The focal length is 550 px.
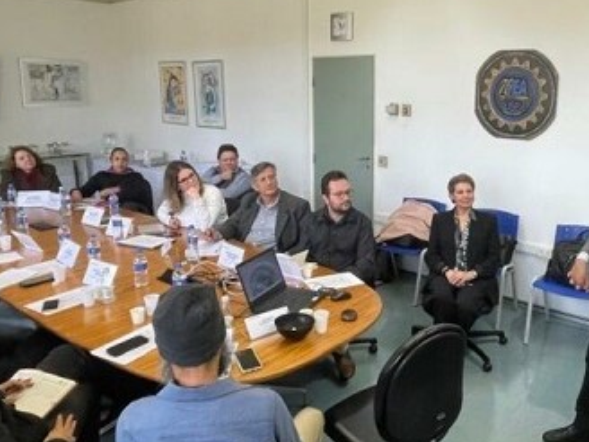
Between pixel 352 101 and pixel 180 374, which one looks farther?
pixel 352 101

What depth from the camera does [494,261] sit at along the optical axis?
11.2 feet

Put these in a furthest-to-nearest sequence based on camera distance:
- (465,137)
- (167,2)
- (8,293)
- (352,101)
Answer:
1. (167,2)
2. (352,101)
3. (465,137)
4. (8,293)

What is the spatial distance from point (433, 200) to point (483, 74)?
3.77ft

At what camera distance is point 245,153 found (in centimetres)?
666

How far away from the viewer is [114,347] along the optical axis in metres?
2.27

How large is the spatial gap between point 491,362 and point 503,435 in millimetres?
783

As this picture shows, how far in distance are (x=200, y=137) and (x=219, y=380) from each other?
6.13m

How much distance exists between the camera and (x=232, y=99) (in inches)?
264

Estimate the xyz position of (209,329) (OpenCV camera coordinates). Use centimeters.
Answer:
(-19, 26, 136)

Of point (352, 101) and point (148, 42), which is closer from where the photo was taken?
point (352, 101)

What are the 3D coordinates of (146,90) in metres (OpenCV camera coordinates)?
(-1.92, -1.78, 8.13)

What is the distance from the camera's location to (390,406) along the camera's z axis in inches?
67.3

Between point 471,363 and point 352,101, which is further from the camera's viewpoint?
point 352,101

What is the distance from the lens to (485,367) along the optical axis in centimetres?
322

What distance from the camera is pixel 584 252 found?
7.28 ft

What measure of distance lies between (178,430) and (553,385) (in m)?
2.50

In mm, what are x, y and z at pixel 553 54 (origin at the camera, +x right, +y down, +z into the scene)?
(1890, -1206, 3694)

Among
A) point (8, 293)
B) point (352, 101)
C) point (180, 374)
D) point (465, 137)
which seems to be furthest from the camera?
point (352, 101)

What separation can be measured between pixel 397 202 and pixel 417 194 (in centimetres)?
25

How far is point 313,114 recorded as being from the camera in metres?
5.71

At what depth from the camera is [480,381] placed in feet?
10.1

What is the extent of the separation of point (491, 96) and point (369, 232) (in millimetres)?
1575
